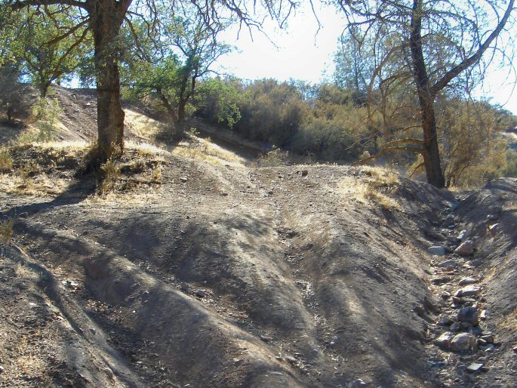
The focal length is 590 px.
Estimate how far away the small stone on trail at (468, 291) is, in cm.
710.2
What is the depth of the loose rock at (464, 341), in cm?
613.3
